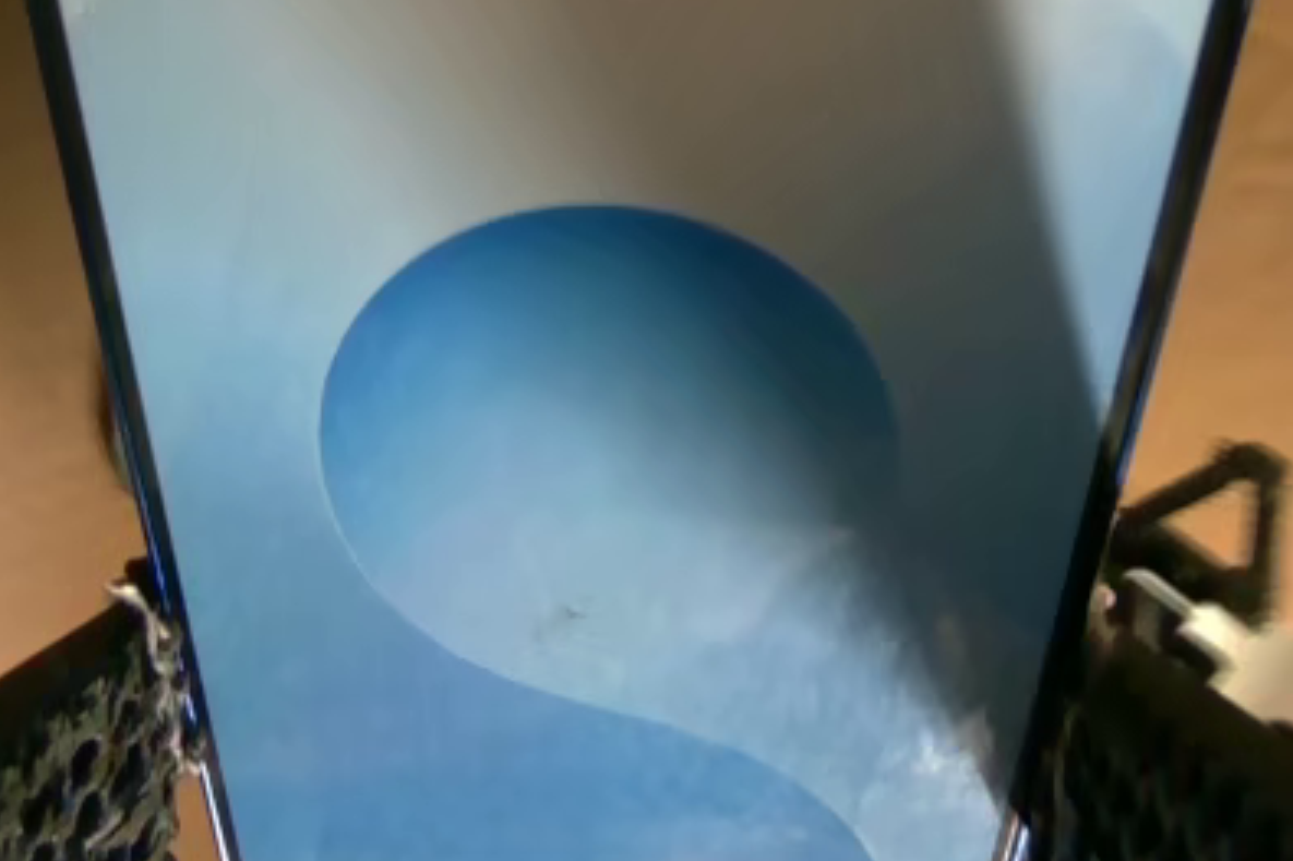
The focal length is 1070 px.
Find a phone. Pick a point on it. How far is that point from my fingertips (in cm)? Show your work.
Where the fingertips would meet: pixel (617, 665), depth: about 9.5 cm
Phone: pixel (636, 76), depth: about 7.2 cm
Forward = object depth - fingertip depth = 7.2 - 9.5 = -2.3 cm
Right of the fingertips: about 0.2 cm
Down from the fingertips: about -4.8 cm
Straight-line distance = sqrt(forward^2 + right^2 + down^2) = sqrt((-2.3)^2 + 0.2^2 + (-4.8)^2) = 5.3 cm
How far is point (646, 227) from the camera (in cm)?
7.7
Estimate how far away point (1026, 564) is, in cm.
8.7
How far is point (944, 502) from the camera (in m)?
0.09
